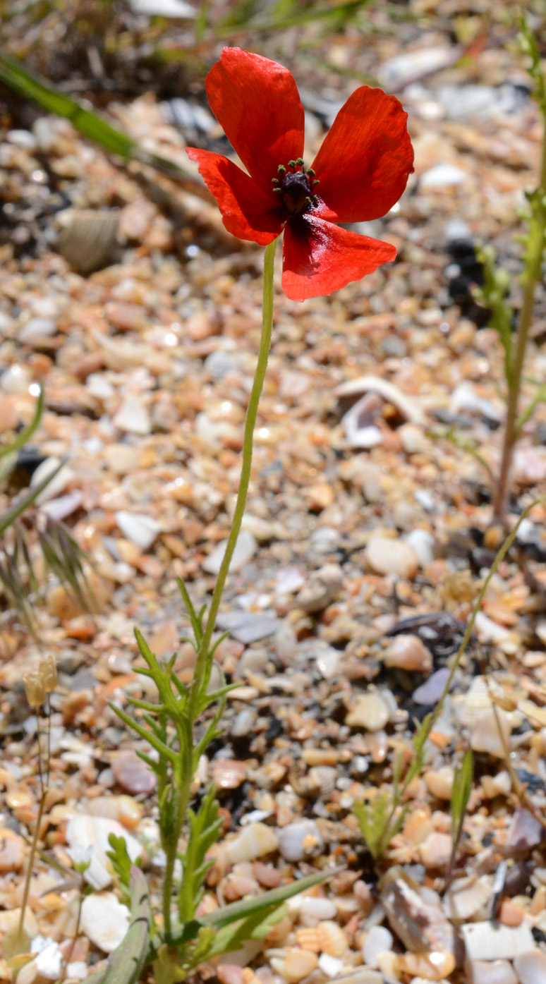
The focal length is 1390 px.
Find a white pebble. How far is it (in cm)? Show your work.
Location: (104, 920)
Edges: (97, 891), (112, 951)
Size in pixels = sqrt((112 - 97)^2 + (951 - 891)^2) = 62 px
Physical size ≈ 1.1 cm
Depth = focal length * physical size / size in pixels = 1390 * 1.1 / 62 = 24.7 cm
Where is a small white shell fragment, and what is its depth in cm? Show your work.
Location: (386, 395)
Edges: (341, 383), (422, 411)
Size in pixels = sqrt((422 - 341)^2 + (411 - 383)^2) = 86 px
Physical size ≈ 2.1 cm
Depth = focal length * physical size / size in pixels = 1390 * 2.1 / 86 = 33.9 cm
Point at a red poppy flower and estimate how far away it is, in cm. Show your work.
Location: (294, 188)
Edges: (221, 54), (373, 269)
Size in pixels = sqrt((373 - 221)^2 + (269 - 54)^2) = 263 px
Physical size ≈ 3.8 cm
Depth = focal length * physical size / size in pixels = 1390 * 3.8 / 263 = 20.1 cm
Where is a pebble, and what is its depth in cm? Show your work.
Location: (496, 941)
Edges: (463, 939), (533, 941)
Size in pixels = sqrt((533 - 463)^2 + (941 - 939)^2) = 70 px
Physical size ≈ 1.2 cm
Depth = focal length * physical size / size in pixels = 1390 * 1.2 / 70 = 23.8 cm
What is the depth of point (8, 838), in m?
0.246
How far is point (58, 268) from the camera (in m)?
0.359
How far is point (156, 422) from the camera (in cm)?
32.9
